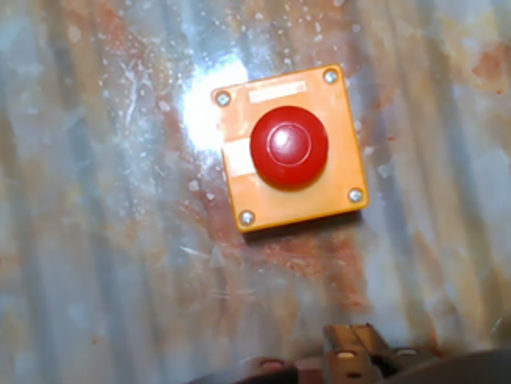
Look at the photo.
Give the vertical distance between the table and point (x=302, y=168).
8.2 centimeters.
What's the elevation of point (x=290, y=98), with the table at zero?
6.6 centimeters.
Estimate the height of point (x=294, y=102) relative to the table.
6.6 centimeters.
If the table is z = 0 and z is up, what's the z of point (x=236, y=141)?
6.4 centimeters.
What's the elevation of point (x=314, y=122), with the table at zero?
8.4 centimeters.
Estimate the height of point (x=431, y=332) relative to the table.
0.0 centimeters.
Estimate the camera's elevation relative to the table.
43.5 centimeters.
